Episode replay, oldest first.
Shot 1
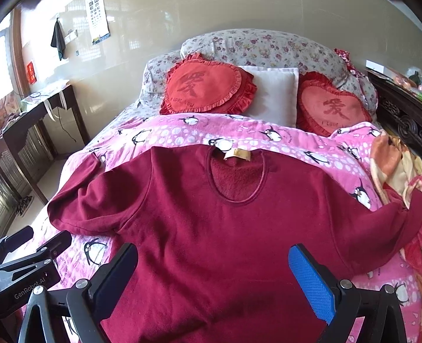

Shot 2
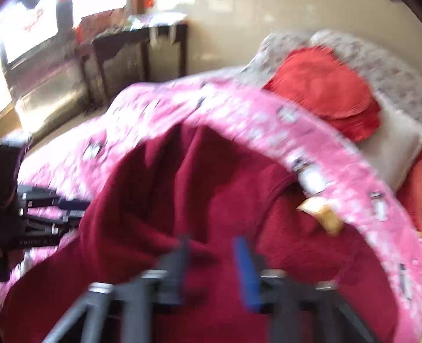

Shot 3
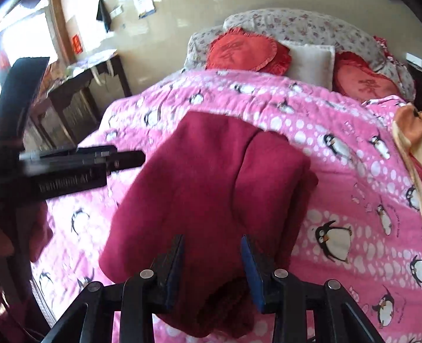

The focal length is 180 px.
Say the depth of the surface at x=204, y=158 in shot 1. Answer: The surface at x=204, y=158 in shot 1 appears at a camera distance of 30.8 cm.
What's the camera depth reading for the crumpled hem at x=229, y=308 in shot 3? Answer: Relative to the camera, the crumpled hem at x=229, y=308 in shot 3 sits at a depth of 10.1 cm.
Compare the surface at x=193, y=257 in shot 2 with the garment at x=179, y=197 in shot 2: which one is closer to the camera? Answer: Of the surface at x=193, y=257 in shot 2 and the garment at x=179, y=197 in shot 2, the camera is closer to the surface at x=193, y=257 in shot 2.
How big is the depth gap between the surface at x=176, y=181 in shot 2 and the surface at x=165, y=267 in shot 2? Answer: The depth of the surface at x=176, y=181 in shot 2 exceeds that of the surface at x=165, y=267 in shot 2 by 9.6 cm.
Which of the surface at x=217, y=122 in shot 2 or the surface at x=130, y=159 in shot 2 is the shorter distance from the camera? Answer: Checking the surface at x=217, y=122 in shot 2 against the surface at x=130, y=159 in shot 2, the one with less depth is the surface at x=130, y=159 in shot 2.
